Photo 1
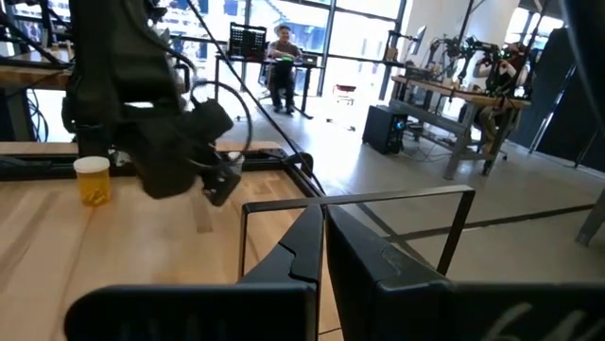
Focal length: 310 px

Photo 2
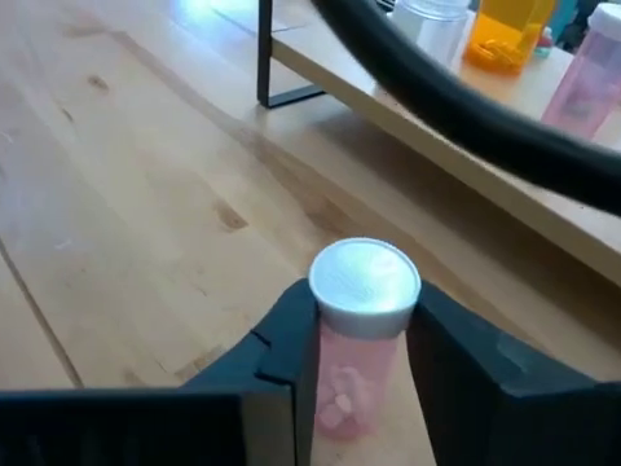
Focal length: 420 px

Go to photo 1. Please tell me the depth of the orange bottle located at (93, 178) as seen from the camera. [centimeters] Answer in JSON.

{"answer_cm": 46}

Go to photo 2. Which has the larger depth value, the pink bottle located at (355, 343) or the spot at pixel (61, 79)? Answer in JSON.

{"answer": "spot at pixel (61, 79)"}

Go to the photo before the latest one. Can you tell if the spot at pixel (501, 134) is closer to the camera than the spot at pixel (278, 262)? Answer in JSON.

{"answer": false}

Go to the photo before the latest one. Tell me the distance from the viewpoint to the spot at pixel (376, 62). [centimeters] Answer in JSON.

{"answer_cm": 454}

